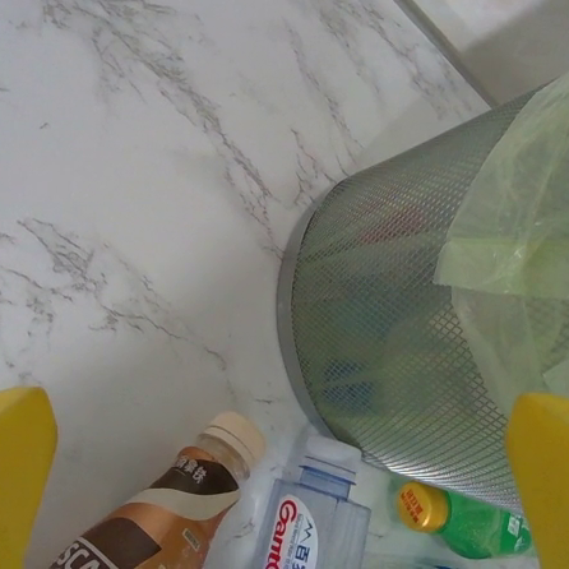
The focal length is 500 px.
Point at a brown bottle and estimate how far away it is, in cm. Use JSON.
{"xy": [165, 527], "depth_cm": 21.1}
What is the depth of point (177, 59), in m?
0.301
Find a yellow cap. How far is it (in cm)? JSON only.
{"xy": [422, 505], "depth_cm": 31.2}
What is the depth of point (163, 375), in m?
0.266
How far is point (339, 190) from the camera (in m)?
0.320
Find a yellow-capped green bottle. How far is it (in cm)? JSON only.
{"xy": [476, 530], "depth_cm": 32.2}
